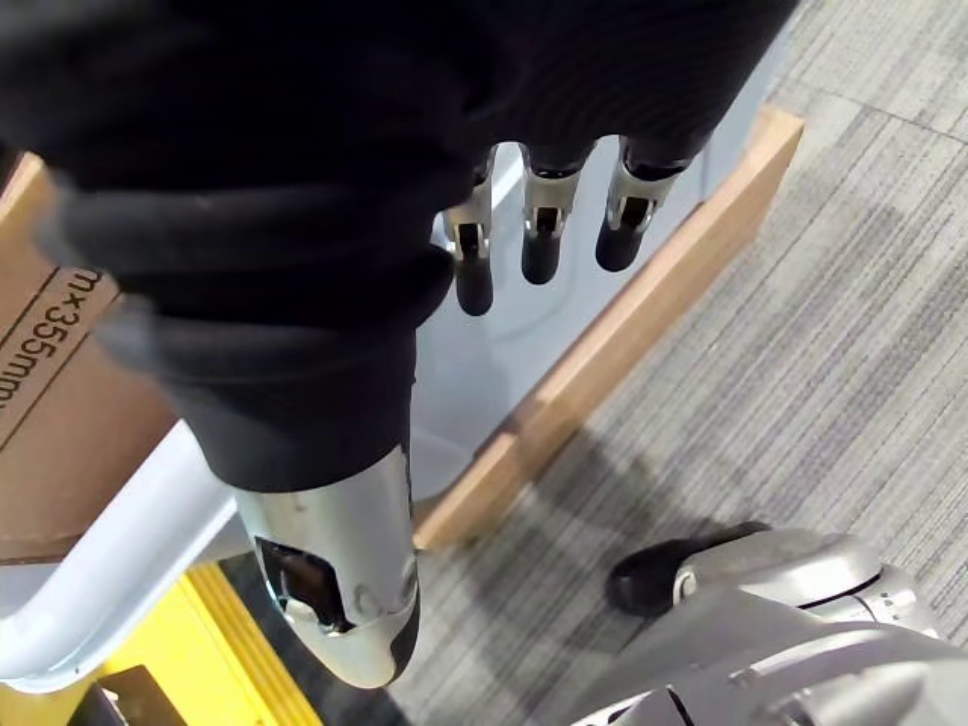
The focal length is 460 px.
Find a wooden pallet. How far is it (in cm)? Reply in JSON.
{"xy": [604, 363], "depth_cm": 48.9}
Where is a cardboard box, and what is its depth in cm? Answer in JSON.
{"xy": [44, 409], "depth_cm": 12.7}
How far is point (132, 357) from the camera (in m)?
0.053
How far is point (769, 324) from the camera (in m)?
0.553
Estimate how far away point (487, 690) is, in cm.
58.4
